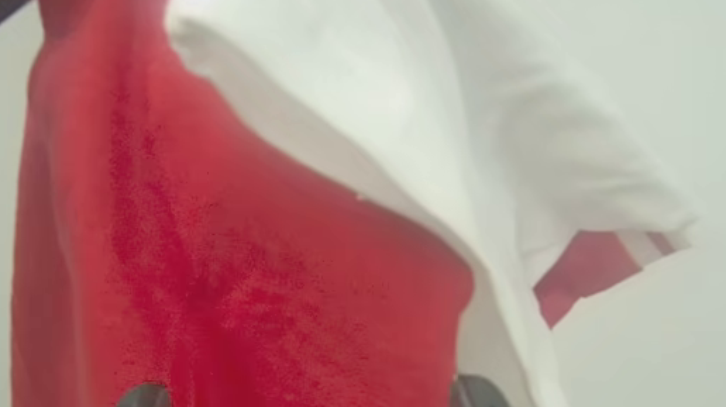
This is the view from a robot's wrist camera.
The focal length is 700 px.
- How far back from the lens is point [681, 23]?
- roughly 51.3 cm
- What's the straight distance from point [341, 307] over to point [681, 23]?
- roughly 46.7 cm
- How far away does point [671, 47] sit from the point where this was shot?
- roughly 51.9 cm
